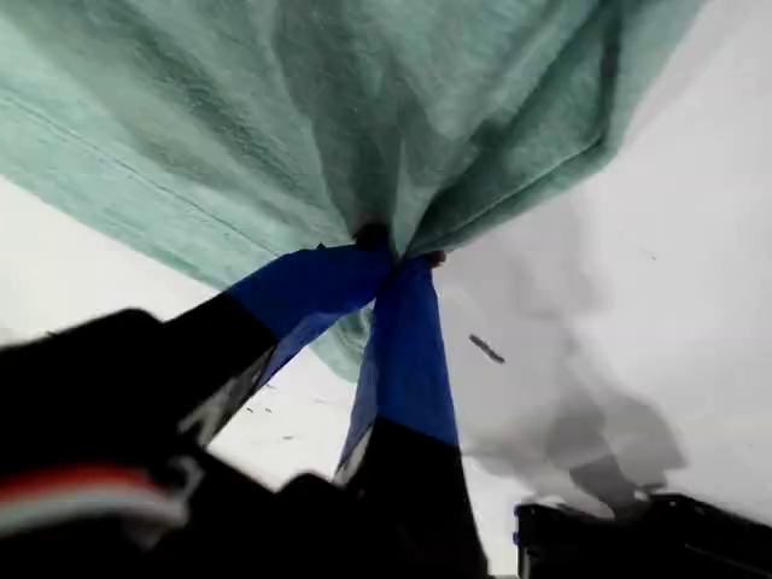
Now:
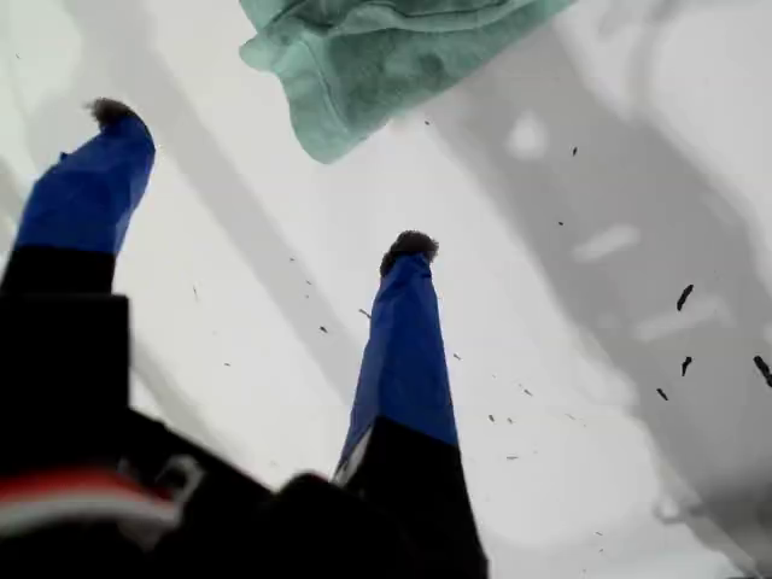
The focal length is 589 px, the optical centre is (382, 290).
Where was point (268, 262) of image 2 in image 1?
out of view
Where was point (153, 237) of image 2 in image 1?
out of view
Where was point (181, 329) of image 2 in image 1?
out of view
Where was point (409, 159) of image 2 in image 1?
out of view
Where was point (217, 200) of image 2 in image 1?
out of view
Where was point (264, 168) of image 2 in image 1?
out of view
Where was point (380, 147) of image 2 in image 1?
out of view
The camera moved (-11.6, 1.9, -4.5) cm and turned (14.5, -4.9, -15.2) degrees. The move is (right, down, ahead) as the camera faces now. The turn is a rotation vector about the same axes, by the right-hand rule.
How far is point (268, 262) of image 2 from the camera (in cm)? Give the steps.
In image 1: out of view, so can't triangulate
Estimated depth ≈ 28.3 cm
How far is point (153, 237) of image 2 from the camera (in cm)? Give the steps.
In image 1: out of view, so can't triangulate
Estimated depth ≈ 31.0 cm
